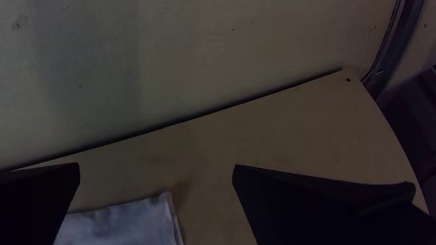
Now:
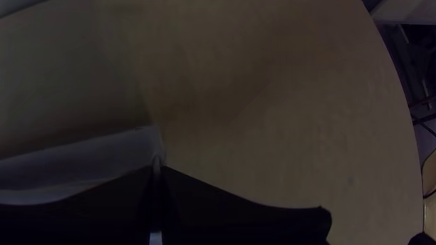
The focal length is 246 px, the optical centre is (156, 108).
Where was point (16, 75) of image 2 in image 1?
[76, 210]
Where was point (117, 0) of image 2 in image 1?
[153, 149]
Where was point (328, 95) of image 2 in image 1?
hidden
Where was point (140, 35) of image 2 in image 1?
[173, 182]
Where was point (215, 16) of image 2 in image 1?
[232, 157]
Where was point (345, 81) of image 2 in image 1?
hidden
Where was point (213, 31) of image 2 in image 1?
[231, 173]
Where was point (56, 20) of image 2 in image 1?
[105, 166]
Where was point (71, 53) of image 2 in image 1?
[120, 196]
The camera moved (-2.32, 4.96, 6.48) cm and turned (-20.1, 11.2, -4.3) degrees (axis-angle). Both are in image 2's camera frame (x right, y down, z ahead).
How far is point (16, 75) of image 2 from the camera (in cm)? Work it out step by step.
Match in image 1: (76, 210)
Lens distortion: too large to triangulate
Depth ~ 20.1 cm
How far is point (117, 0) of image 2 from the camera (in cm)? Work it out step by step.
Match in image 1: (153, 149)
Lens distortion: too large to triangulate
Depth ~ 21.9 cm
